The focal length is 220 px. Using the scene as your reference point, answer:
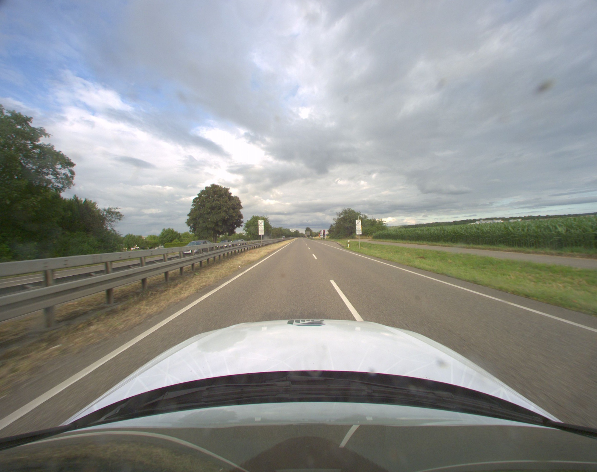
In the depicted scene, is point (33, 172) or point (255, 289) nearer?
point (255, 289)

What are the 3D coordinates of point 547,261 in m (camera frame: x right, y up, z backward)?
(11.43, -1.24, -10.42)

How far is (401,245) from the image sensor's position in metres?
25.8

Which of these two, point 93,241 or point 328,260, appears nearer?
point 328,260

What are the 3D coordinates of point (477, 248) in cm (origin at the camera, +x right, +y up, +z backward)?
(1350, -105, -1723)

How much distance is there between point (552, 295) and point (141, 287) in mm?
10688

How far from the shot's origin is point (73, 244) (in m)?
18.5

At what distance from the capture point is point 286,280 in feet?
25.9

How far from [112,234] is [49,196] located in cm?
752

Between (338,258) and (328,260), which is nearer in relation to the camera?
(328,260)

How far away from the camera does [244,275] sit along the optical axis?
8.84m

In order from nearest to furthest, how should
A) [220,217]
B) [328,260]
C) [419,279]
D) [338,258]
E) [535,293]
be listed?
[535,293] < [419,279] < [328,260] < [338,258] < [220,217]

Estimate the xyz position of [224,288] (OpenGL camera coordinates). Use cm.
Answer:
(-237, -161, -681)

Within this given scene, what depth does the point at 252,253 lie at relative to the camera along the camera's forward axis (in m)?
20.5

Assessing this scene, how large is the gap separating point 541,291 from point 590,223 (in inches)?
472

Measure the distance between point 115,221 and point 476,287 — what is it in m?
28.3

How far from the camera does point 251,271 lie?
1014 cm

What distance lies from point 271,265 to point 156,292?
21.1 ft

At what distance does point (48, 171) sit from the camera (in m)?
16.0

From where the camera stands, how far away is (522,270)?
9179 millimetres

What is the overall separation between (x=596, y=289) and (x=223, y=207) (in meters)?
48.0

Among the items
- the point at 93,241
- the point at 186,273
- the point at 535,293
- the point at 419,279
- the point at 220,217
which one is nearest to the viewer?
the point at 535,293

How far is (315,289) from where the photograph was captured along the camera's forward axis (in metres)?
6.55
